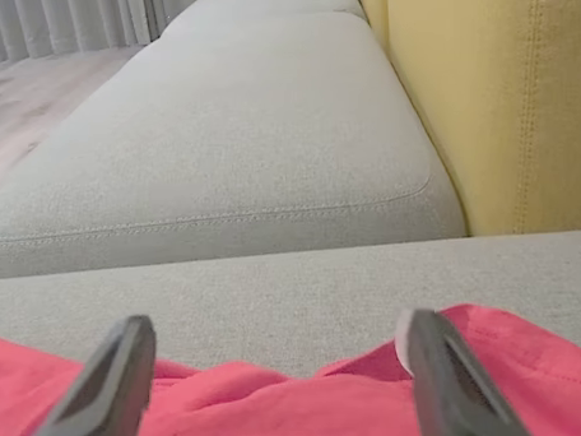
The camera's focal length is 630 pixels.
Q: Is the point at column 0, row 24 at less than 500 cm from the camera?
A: Yep
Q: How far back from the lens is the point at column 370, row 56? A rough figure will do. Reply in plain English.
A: That's 111 cm.
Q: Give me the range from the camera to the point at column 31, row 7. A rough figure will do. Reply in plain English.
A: Estimated at 369 cm.
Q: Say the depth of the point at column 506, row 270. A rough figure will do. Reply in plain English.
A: Maybe 40 cm.
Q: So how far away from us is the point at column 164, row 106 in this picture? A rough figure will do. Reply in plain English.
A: Roughly 89 cm.
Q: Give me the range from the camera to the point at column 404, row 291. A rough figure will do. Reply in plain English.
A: That's 38 cm.
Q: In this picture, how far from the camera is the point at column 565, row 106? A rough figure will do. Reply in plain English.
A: It's about 52 cm away.
